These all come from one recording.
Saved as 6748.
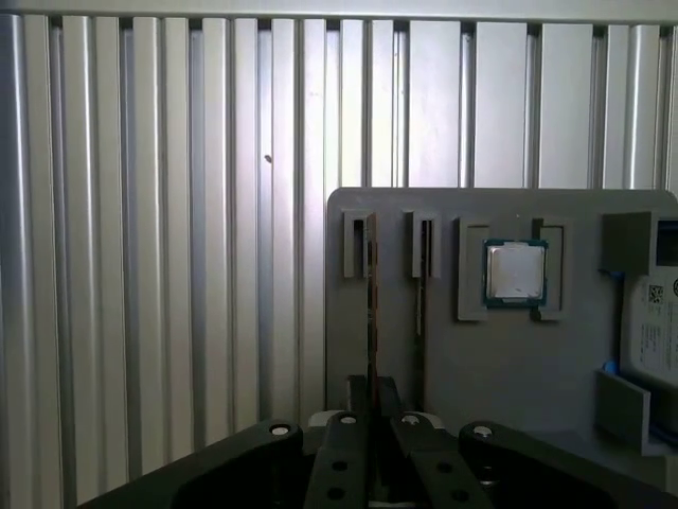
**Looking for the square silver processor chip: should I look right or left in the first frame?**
right

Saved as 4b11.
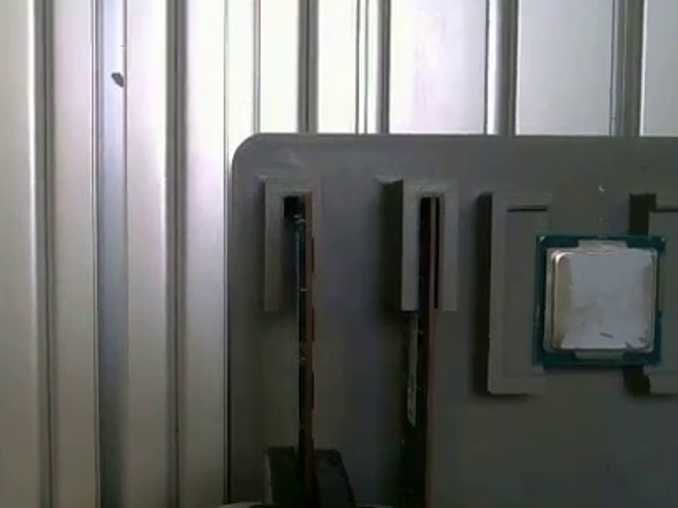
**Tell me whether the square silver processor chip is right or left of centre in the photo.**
right

